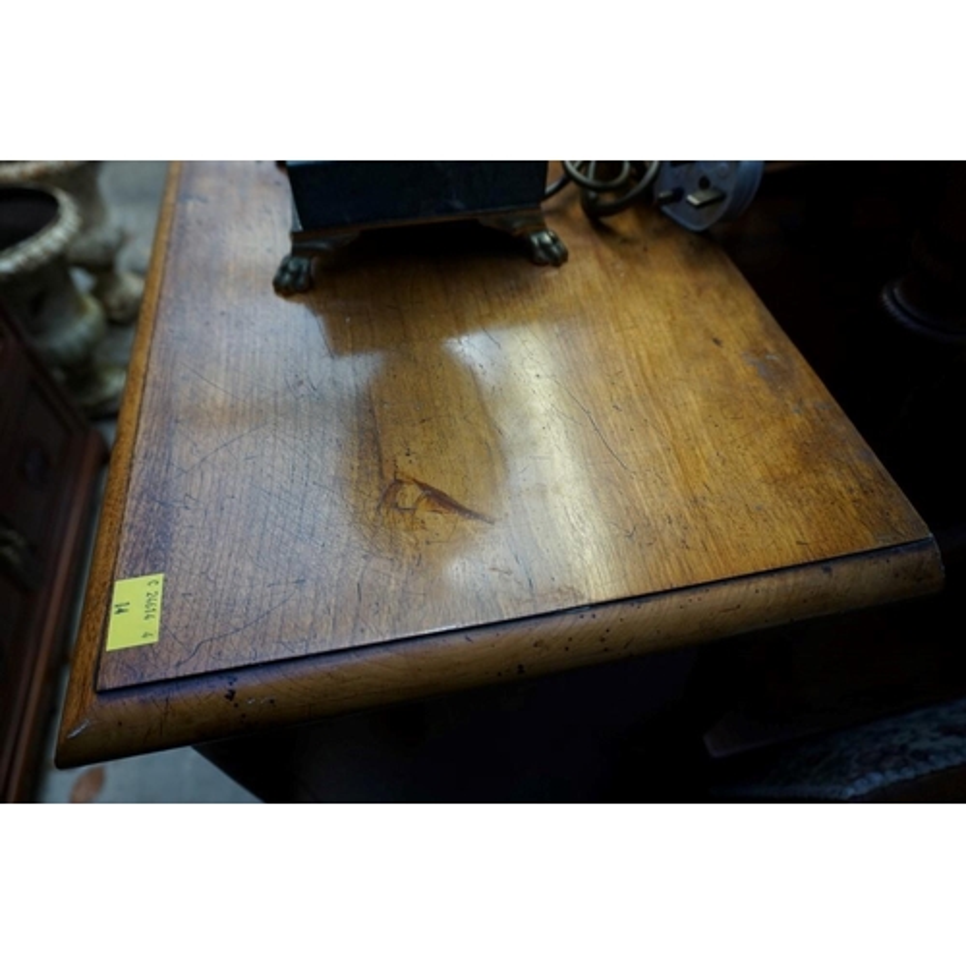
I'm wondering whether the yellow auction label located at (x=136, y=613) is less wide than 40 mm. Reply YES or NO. YES
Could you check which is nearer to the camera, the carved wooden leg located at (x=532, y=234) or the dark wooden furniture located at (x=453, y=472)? dark wooden furniture
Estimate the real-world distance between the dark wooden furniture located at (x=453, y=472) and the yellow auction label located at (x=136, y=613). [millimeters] 159
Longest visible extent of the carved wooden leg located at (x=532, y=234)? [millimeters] 54
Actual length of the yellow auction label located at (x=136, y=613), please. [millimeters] 35
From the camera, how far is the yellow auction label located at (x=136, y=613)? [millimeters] 434
